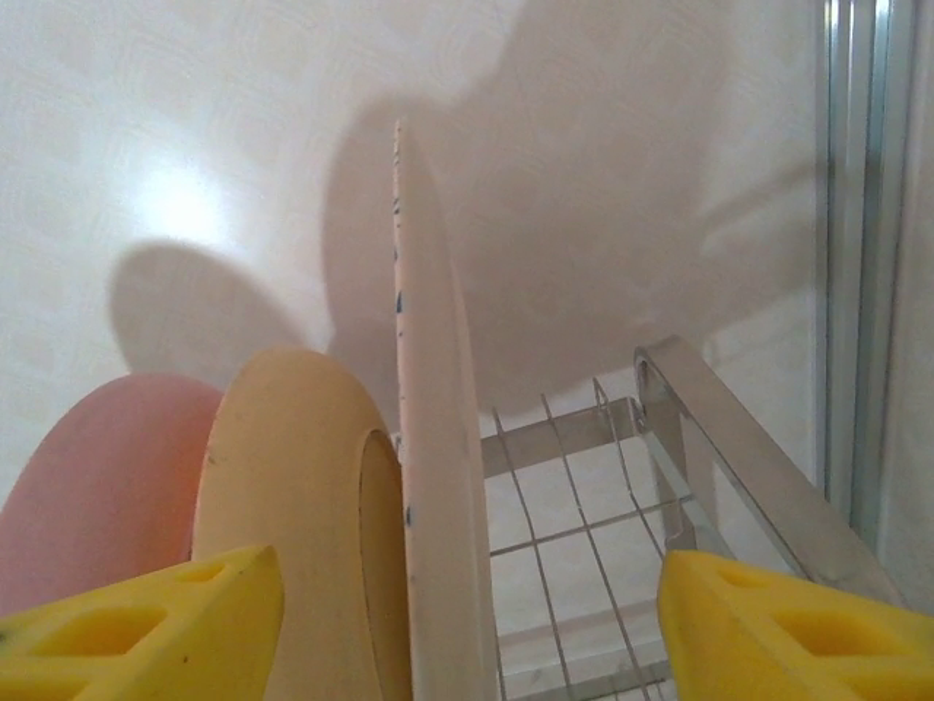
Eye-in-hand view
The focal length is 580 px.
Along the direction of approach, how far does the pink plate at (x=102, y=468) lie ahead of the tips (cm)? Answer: 6.4 centimetres
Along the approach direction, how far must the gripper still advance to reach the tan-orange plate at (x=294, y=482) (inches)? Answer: 2.2 inches
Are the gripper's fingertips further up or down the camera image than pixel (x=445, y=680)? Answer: up
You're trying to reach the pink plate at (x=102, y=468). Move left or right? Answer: left
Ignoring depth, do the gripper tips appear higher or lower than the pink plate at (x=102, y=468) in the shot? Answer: lower
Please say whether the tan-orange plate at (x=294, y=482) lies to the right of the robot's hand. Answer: no
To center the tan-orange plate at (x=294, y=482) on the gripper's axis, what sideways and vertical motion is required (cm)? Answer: left 4.7 centimetres, down 2.3 centimetres
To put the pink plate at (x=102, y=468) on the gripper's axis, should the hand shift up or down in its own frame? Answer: down
